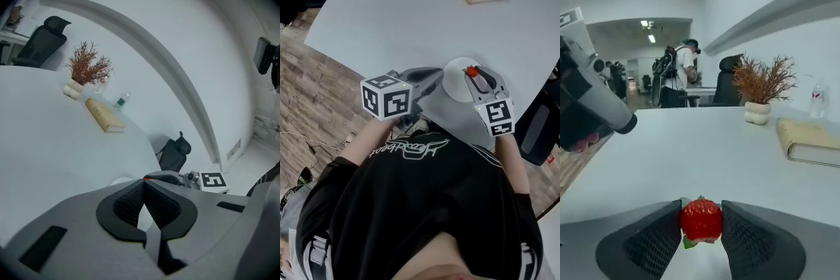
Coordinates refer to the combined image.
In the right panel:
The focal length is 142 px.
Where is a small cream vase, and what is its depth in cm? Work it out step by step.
Position in the image: (757, 114)
Endpoints: (745, 112), (768, 115)
Span in the image = √((768 - 745)² + (115 - 112)²) = 23 px
Physical span ≈ 9.1 cm
Distance from the camera = focal length · physical span / span in the image = 142 · 9.1 / 23 = 56.2 cm
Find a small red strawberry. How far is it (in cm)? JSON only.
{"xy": [700, 220], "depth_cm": 9.5}
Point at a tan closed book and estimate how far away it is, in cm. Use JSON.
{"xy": [812, 143], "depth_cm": 27.2}
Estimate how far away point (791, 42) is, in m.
0.80
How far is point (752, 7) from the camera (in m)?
0.91
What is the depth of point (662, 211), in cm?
8.5
